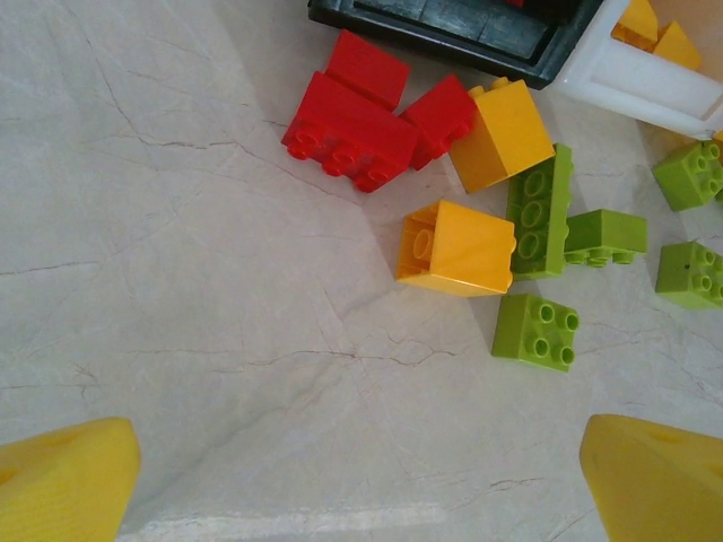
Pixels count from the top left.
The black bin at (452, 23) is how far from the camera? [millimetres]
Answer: 187 mm
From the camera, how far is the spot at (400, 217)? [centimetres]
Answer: 20.8 cm
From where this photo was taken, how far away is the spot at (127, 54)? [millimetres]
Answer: 172 mm
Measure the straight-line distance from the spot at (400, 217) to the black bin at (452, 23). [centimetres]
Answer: 8.5 cm
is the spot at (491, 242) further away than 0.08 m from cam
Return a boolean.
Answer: true
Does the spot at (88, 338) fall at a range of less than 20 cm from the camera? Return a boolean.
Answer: true
